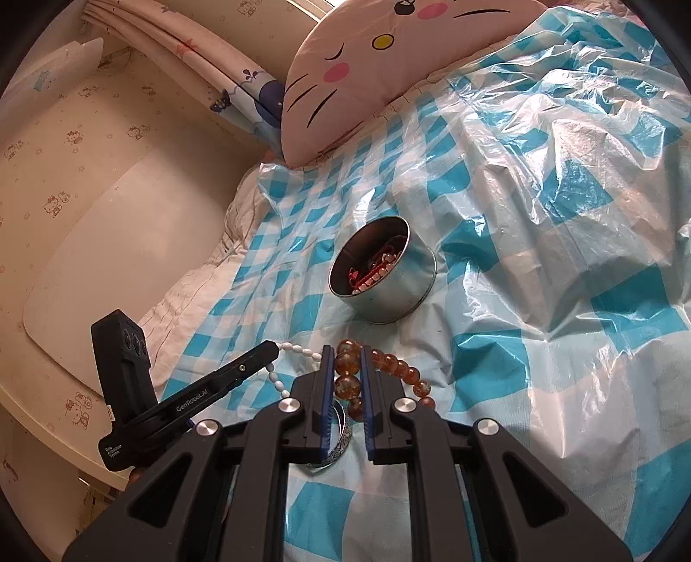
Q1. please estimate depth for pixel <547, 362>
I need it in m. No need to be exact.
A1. 0.11

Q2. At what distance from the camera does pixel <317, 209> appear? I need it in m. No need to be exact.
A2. 0.64

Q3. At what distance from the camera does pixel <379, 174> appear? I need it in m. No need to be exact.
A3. 0.47

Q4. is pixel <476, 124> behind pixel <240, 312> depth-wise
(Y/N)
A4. N

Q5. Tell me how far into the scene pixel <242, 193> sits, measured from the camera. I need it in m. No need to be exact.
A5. 0.91

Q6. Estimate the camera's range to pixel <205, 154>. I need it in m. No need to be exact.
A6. 1.03

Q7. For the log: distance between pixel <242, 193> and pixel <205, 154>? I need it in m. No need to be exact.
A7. 0.42

